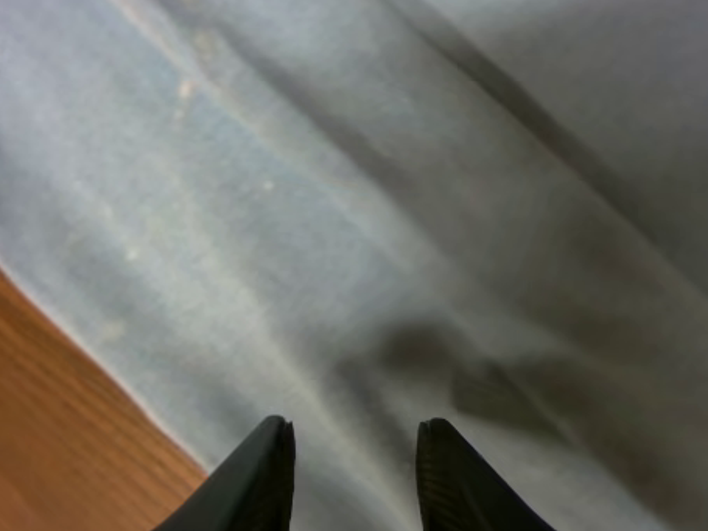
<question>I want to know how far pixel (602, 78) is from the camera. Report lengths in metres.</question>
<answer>0.087</answer>
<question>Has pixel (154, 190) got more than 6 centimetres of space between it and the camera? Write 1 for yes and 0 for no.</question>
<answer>1</answer>
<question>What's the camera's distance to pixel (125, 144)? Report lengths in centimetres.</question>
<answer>12.9</answer>
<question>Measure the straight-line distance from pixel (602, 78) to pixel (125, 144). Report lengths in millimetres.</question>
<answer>111</answer>
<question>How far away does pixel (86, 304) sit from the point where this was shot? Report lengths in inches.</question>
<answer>5.9</answer>
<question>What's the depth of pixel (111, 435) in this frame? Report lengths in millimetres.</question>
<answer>161</answer>
